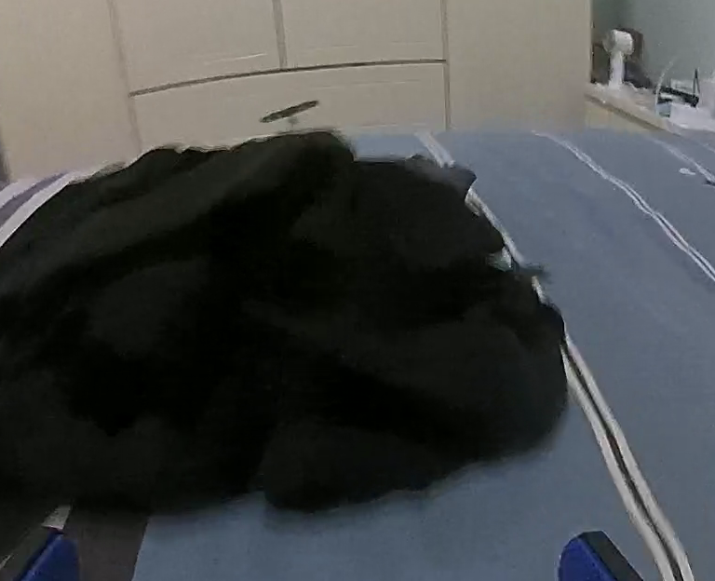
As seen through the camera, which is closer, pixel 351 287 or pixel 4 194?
pixel 351 287

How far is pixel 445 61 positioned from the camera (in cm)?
133.9

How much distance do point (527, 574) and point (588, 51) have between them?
145.0cm

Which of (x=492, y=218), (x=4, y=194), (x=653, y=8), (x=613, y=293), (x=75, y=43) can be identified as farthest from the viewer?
(x=653, y=8)

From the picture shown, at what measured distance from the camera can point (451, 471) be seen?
24.9cm

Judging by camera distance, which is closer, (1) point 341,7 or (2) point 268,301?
(2) point 268,301

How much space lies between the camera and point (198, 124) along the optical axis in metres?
1.365

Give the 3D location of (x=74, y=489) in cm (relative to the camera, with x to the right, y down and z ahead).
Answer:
(-12.0, 8.2, 21.3)

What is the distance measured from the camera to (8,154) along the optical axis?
133.3cm

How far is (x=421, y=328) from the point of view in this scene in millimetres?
263

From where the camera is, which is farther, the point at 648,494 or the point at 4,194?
the point at 4,194

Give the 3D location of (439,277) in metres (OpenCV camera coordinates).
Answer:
(0.042, -0.007, 0.293)

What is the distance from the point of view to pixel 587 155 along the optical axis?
0.713m

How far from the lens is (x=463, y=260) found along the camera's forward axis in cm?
31.2

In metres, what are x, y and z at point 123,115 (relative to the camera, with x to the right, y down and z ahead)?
(-0.579, -0.459, 1.331)

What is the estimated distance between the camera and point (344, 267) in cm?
26.9

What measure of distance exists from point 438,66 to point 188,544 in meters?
1.333

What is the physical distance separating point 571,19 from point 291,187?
1.341m

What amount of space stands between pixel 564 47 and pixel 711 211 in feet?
3.120

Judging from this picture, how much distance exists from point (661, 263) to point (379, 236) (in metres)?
0.287

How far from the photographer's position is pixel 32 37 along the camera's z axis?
47.30 inches

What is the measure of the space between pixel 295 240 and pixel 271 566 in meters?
0.143

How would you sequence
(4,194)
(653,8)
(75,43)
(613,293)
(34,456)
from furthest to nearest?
(653,8) > (75,43) > (4,194) > (613,293) > (34,456)
